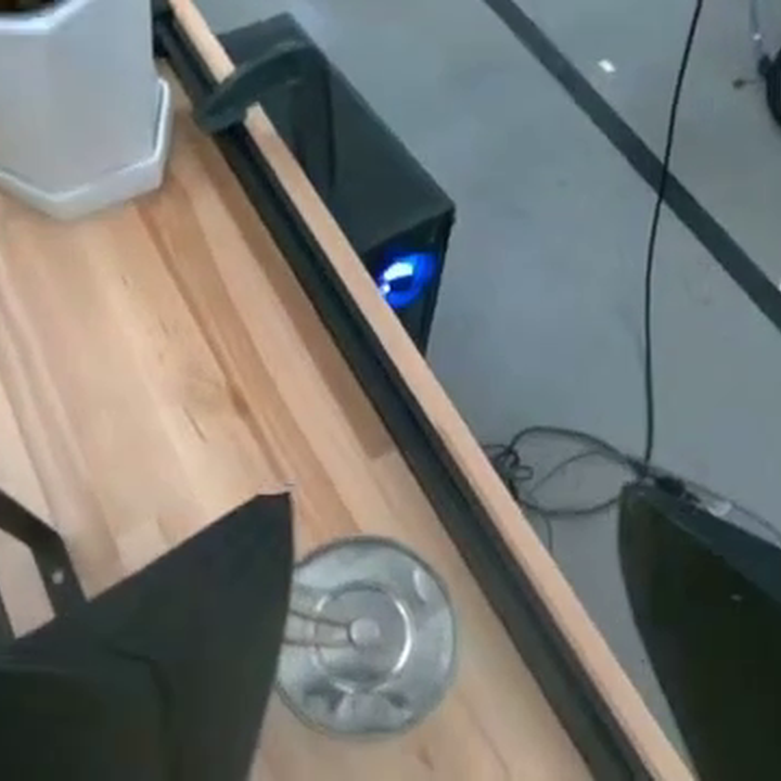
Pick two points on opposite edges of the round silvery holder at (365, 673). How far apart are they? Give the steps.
True span ≈ 7.5 cm
Opposite edges: (354, 737), (389, 540)
Apparent span = sqrt((389 - 354)^2 + (737 - 540)^2) = 200 px
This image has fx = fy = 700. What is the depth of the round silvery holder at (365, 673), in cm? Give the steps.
Distance = focal length * true span / apparent span = 700 * 7.5 / 200 = 26.2 cm
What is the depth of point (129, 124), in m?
0.415
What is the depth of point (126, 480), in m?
0.380
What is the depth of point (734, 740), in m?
0.077
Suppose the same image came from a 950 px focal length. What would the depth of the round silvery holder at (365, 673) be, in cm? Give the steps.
Distance = focal length * true span / apparent span = 950 * 7.5 / 200 = 35.6 cm
